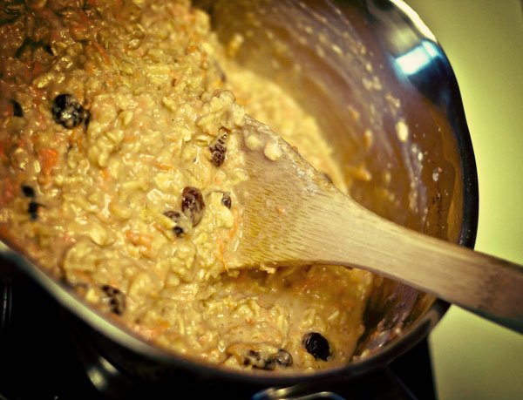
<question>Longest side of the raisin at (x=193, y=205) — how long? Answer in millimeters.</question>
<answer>13 mm end to end.</answer>
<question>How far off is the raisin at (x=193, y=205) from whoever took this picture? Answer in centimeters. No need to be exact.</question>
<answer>It's 27 cm away.</answer>
